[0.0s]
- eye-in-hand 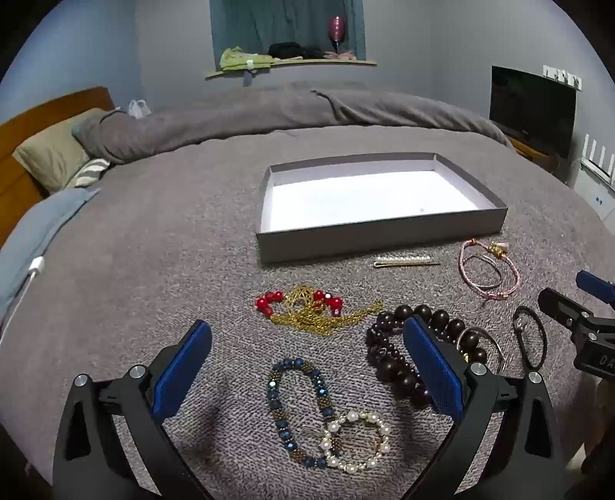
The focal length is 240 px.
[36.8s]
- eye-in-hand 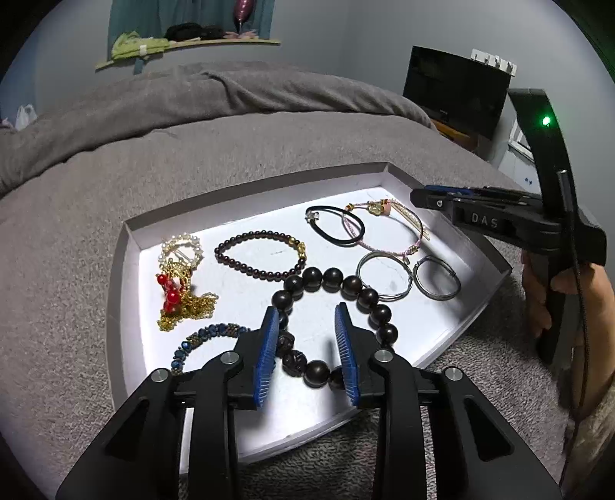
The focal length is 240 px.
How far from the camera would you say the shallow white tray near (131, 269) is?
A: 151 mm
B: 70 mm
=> A
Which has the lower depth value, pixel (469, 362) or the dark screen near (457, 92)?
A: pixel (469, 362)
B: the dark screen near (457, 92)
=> A
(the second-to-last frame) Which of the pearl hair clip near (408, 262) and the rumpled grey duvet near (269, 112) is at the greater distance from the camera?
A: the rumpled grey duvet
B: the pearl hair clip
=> A
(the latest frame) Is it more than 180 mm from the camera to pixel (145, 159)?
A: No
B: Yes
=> B
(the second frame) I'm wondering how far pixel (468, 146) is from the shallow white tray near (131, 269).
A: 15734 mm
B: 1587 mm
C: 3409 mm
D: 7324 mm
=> B
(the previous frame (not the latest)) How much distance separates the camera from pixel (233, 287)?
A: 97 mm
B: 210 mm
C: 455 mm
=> B
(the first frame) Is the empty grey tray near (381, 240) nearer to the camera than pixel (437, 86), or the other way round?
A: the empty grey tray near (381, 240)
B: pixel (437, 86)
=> A
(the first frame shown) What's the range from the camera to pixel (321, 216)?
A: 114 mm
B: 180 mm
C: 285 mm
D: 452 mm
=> C
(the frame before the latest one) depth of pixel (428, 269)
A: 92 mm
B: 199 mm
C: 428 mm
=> B
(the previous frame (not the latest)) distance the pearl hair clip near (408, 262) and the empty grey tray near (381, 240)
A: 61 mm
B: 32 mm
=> B
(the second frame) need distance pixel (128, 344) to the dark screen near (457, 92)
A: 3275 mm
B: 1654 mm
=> B
